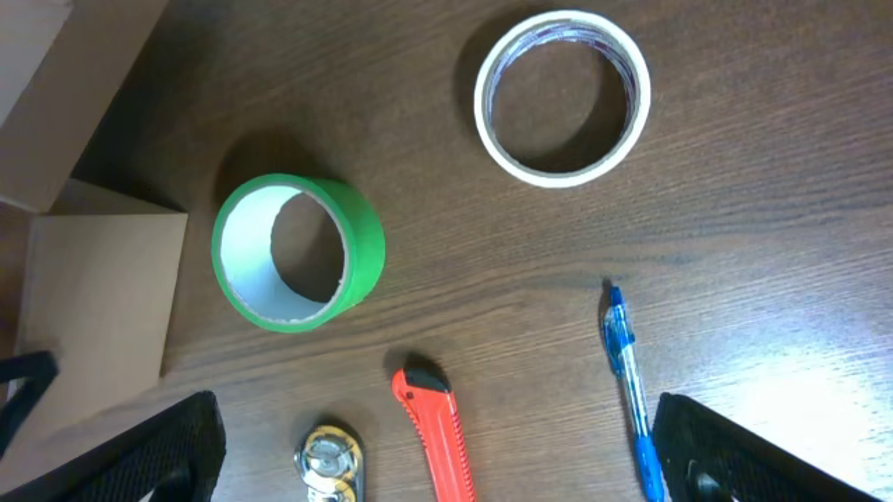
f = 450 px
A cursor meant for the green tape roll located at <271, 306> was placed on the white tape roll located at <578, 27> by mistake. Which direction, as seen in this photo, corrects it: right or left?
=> Left.
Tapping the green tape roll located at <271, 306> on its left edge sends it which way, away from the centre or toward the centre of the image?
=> Toward the centre.
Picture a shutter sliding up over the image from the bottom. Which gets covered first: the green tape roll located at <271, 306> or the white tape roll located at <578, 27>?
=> The green tape roll.
